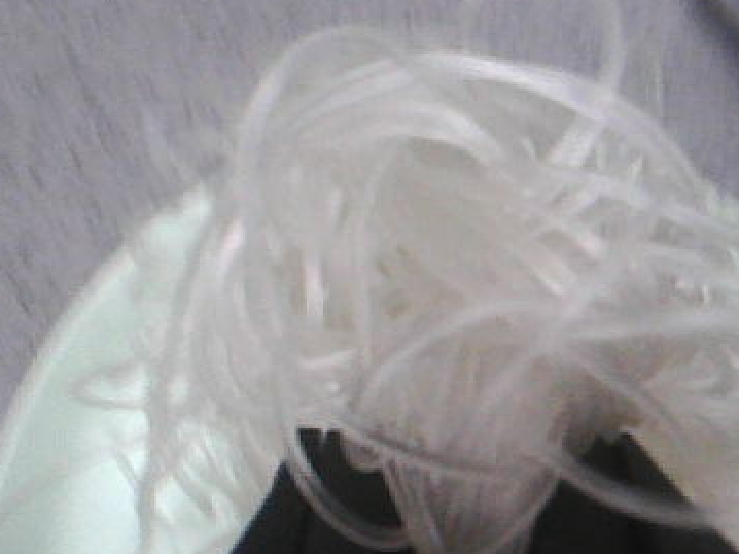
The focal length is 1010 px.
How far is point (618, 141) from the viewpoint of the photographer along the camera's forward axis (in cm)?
20.1

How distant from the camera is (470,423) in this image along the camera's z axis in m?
0.109

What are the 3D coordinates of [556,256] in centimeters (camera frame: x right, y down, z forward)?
(2.4, -0.3, 12.8)

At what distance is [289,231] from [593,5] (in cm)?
15.4

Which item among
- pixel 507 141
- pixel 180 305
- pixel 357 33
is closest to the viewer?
pixel 507 141

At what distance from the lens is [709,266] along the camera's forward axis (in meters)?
0.134

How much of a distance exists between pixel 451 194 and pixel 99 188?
5.86 inches

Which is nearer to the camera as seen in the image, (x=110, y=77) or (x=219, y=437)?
(x=219, y=437)

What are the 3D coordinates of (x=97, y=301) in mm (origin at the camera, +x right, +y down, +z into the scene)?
(-58, 5, 223)

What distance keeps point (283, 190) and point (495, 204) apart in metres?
0.040

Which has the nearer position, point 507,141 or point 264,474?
point 507,141

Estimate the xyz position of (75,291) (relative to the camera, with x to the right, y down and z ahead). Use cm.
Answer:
(-7.0, 0.3, 25.0)

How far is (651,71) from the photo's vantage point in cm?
25.8

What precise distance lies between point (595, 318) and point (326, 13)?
18.2 centimetres

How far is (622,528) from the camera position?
9.5 centimetres

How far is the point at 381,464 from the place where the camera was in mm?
105

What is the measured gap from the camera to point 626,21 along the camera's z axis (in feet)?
0.875

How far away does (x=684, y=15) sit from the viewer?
26.5 centimetres

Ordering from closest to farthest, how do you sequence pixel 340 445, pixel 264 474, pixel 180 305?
pixel 340 445 < pixel 264 474 < pixel 180 305

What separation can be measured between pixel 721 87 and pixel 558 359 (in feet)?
0.538

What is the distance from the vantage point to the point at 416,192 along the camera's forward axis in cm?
13.9
